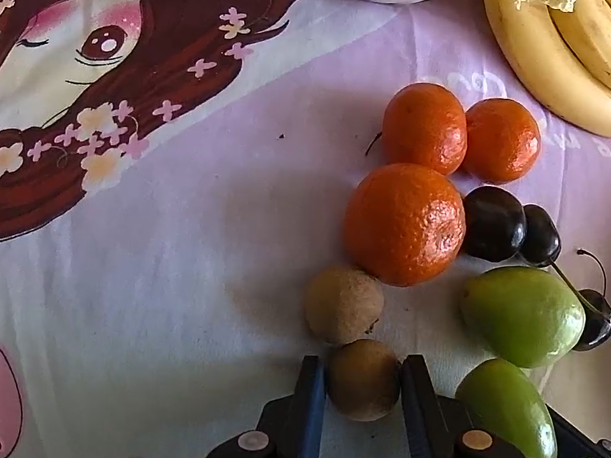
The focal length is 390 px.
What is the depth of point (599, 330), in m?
0.151
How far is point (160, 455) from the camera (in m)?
0.104
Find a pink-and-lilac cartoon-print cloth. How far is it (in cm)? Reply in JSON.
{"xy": [114, 121], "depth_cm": 11.8}
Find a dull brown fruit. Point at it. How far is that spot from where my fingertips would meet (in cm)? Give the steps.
Where the fingertips would meet: at (358, 369), depth ≈ 13.1 cm
Dull brown fruit: at (362, 369), depth ≈ 11.5 cm
Ahead = object depth - fingertip depth = 11.5 - 13.1 = -1.6 cm
Right of the fingertips ≈ 0.1 cm
Down from the fingertips ≈ -0.4 cm
Total distance = √(ahead² + right² + down²) = √((-1.6)² + 0.1² + (-0.4)²) = 1.7 cm
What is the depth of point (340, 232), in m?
0.138
